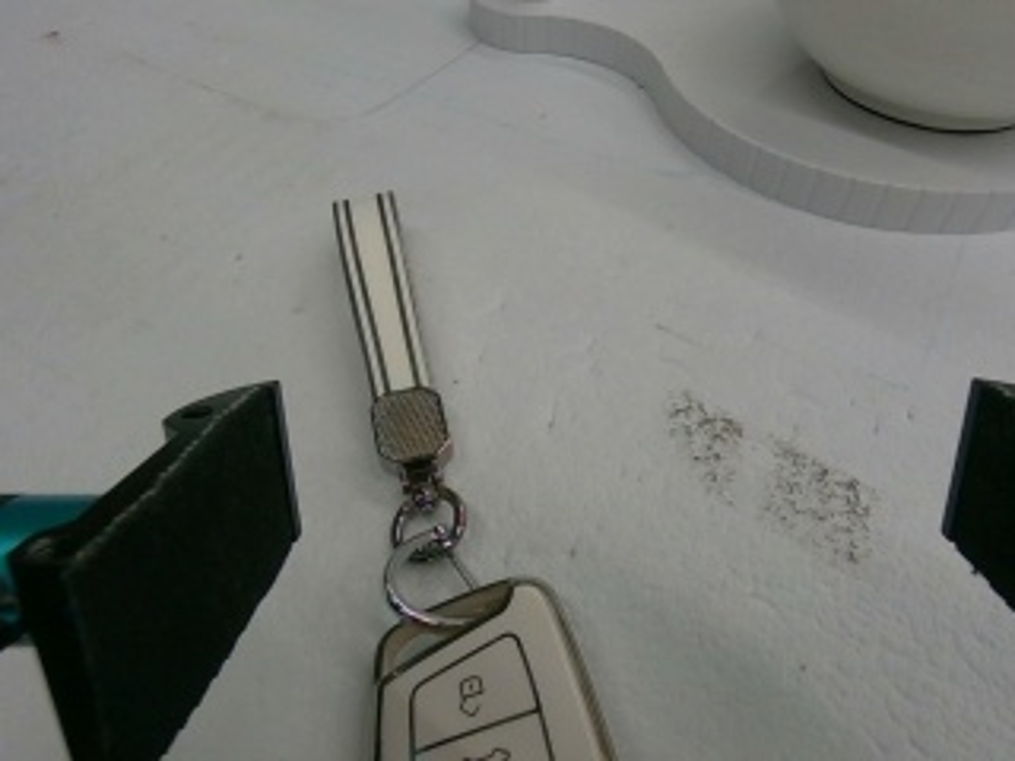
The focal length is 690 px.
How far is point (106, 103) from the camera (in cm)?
26.2
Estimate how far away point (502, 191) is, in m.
0.223
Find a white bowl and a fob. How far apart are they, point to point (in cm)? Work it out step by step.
White bowl: at (959, 65), depth: about 18.8 cm
Fob: at (486, 699), depth: about 11.0 cm
Offset across the image: about 18.5 cm
Depth offset = 18.8 - 11.0 = 7.8 cm
Straight-line distance = sqrt(offset across the image^2 + depth offset^2) = sqrt(18.5^2 + 7.8^2) = 20.1 cm
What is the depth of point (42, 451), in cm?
16.0
